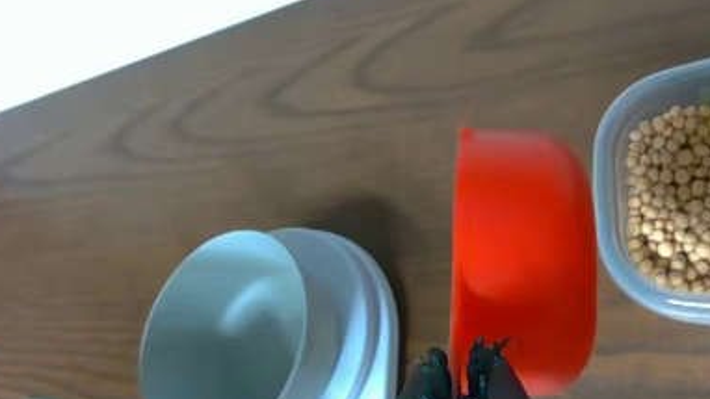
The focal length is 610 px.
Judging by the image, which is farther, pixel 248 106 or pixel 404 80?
pixel 248 106

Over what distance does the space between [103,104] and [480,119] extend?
1.477ft

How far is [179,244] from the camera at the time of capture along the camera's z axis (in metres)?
0.522

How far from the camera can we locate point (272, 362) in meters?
0.370

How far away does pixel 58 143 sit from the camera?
70.1 cm

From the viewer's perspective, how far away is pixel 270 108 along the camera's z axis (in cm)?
52.5

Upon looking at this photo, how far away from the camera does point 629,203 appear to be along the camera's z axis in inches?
10.29

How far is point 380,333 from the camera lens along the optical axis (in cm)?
35.3

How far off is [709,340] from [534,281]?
0.729 feet

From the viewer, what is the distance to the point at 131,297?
53.0 centimetres

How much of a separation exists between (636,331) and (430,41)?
260mm

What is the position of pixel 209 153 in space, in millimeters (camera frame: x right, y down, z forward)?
(-124, -41, 548)

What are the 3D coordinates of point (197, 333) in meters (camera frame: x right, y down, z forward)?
(-0.094, 0.082, 0.388)

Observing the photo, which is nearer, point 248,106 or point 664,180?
point 664,180

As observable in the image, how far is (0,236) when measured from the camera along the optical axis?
689mm

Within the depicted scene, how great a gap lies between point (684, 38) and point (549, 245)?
29.9 cm

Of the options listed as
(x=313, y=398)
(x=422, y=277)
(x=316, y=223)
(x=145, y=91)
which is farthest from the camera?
(x=145, y=91)

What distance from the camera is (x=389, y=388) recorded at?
343 millimetres

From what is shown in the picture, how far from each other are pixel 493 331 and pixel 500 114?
0.304 m

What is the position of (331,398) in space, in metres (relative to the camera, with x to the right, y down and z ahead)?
(-0.011, 0.109, 0.336)

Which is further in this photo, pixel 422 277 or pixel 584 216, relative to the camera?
pixel 422 277

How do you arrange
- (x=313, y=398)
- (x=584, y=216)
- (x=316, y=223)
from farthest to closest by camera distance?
(x=316, y=223) → (x=313, y=398) → (x=584, y=216)

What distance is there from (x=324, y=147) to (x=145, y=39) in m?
0.271
